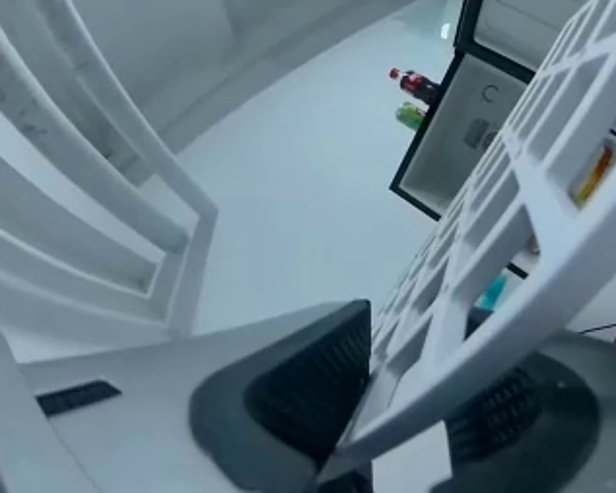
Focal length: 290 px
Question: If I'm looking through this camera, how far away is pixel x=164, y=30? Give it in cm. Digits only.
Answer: 169

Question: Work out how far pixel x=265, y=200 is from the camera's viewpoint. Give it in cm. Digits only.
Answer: 145

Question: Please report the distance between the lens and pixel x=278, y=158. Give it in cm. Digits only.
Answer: 152

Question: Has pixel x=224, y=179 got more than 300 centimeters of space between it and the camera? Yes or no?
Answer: no

